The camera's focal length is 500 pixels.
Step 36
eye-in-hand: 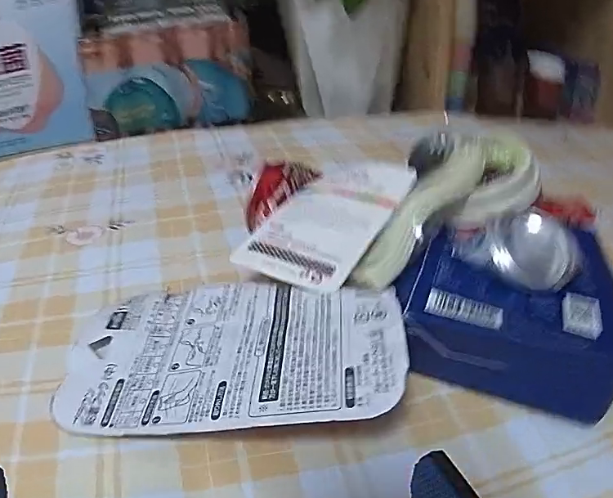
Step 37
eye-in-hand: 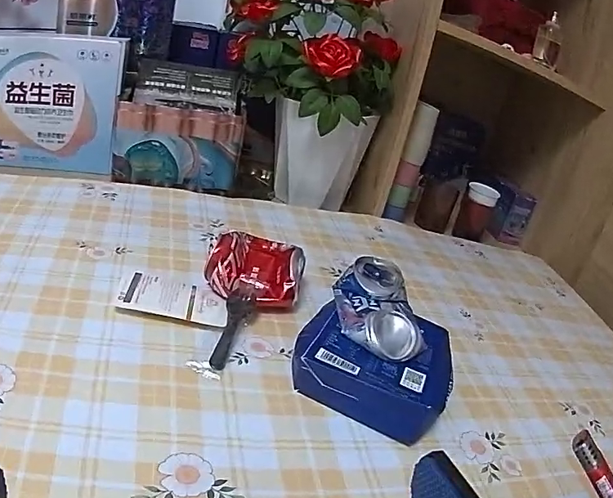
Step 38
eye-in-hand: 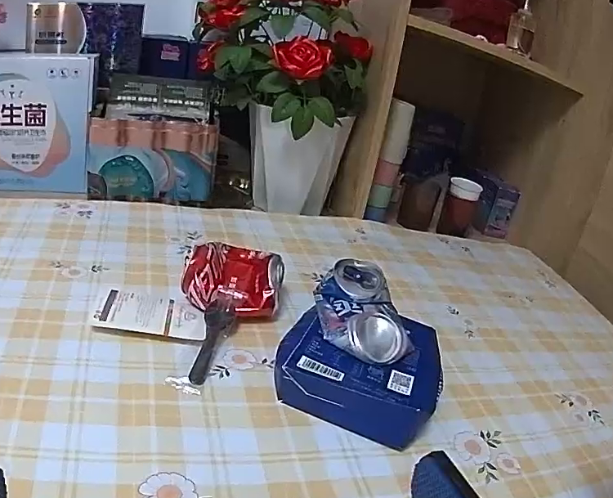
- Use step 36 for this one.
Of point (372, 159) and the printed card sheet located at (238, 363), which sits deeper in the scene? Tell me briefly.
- Point (372, 159).
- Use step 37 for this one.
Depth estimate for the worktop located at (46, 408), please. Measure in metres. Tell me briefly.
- About 0.327 m.
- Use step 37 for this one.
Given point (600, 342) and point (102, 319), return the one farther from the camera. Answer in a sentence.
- Point (600, 342) is deeper.
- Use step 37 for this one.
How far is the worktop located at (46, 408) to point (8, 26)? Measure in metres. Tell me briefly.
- Roughly 0.958 m.
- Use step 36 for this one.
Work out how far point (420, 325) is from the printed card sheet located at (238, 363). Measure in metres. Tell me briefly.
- Just about 0.087 m.
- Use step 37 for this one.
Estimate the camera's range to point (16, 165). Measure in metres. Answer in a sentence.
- That's 0.774 m.
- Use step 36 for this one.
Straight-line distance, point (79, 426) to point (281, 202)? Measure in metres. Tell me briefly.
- Straight line: 0.183 m.
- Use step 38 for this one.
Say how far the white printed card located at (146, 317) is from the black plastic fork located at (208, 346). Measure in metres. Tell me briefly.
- 0.068 m or so.
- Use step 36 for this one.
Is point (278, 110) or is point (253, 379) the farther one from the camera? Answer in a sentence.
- That's point (278, 110).
